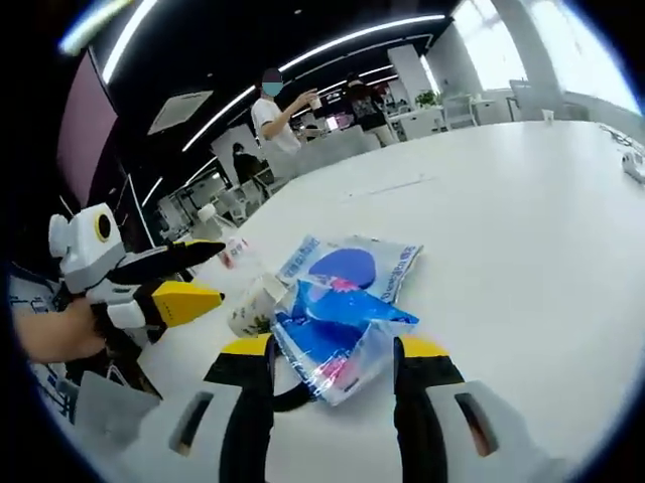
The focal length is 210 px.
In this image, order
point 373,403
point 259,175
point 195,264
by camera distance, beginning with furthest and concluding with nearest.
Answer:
point 259,175, point 195,264, point 373,403

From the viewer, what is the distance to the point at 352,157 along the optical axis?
1052 millimetres

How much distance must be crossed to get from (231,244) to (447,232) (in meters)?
0.342

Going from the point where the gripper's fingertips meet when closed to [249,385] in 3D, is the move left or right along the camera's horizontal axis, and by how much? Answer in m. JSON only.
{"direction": "left", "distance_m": 0.042}

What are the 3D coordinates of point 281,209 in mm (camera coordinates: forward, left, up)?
(744, 183, 126)

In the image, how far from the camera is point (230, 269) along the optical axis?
13.37 inches

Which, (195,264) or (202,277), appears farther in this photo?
(202,277)

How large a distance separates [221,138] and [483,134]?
19.751ft

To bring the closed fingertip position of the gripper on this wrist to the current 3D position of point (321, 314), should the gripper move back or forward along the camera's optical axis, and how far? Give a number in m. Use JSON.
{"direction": "forward", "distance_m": 0.064}

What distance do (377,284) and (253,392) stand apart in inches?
8.33

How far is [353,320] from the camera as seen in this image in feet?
0.527

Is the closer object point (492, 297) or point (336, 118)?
point (492, 297)

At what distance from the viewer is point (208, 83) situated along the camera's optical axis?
2.148 m

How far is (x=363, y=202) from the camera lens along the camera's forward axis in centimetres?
49.4

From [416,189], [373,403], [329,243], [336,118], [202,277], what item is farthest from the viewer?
[336,118]

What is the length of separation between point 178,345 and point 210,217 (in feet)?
0.909

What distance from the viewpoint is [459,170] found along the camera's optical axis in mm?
432

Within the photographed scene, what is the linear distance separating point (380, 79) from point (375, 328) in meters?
5.927

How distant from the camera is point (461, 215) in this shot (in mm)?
297

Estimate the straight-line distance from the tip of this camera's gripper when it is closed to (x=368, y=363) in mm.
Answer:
34

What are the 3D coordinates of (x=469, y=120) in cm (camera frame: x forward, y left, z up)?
(211.9, -189.7, 173.5)

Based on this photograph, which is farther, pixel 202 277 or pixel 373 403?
pixel 202 277

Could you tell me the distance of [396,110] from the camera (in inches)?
165.91

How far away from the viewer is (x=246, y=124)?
4829mm

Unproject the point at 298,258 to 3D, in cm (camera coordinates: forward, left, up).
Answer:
(36.3, 5.8, -2.3)

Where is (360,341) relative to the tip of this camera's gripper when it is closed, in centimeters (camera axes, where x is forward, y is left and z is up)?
(0.7, -0.8, -1.1)

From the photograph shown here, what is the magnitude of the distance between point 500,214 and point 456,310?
19.1 cm
